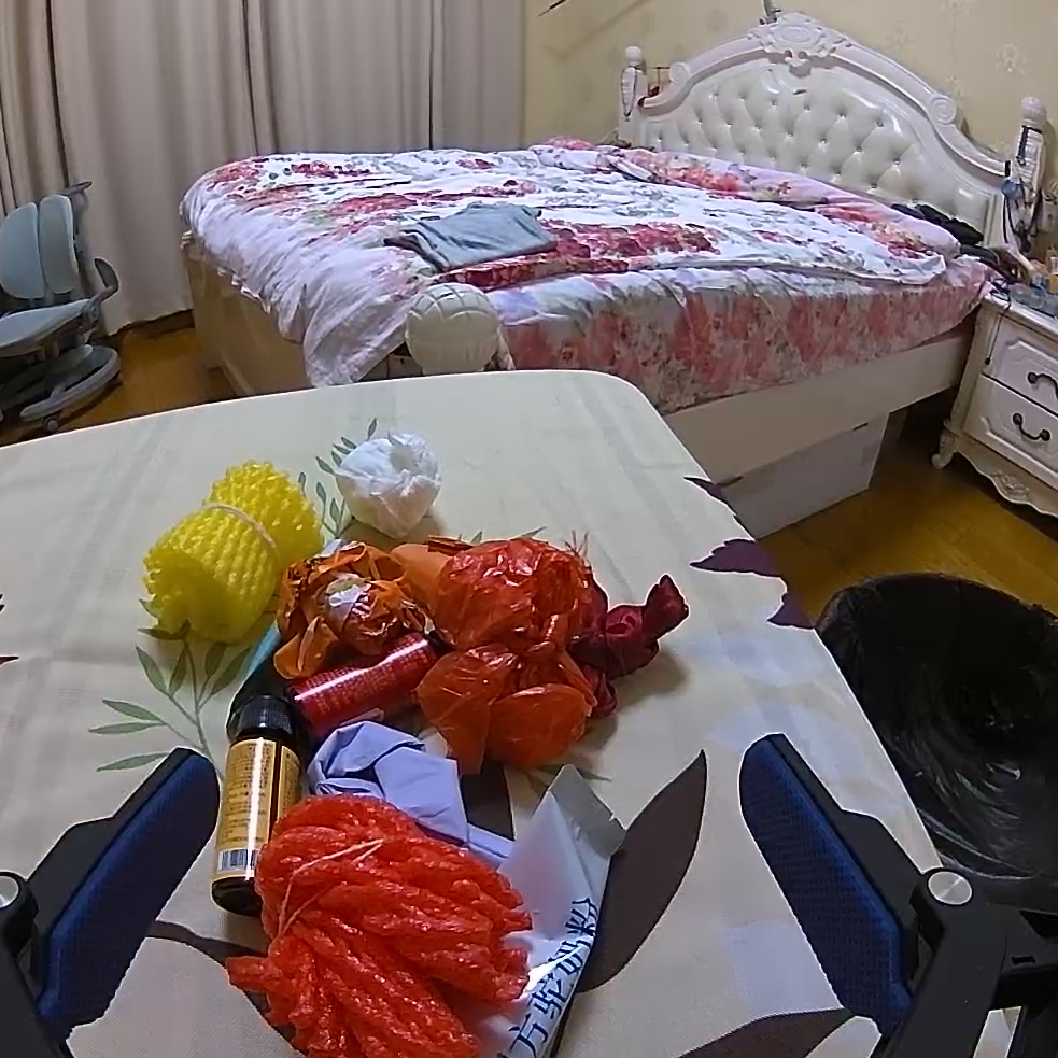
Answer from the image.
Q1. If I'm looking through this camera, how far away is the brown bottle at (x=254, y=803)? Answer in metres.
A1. The depth is 0.175 m.

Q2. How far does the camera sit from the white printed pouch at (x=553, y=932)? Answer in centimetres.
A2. Roughly 14.6 cm from the viewpoint.

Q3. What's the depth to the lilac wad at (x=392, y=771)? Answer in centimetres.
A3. It's roughly 18.7 cm from the lens.

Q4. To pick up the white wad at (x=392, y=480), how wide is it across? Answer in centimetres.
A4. Approximately 4.7 cm.

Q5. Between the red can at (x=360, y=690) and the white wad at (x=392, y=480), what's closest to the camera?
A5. The red can, I think.

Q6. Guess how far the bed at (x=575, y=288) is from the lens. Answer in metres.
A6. Looks like 0.726 m.

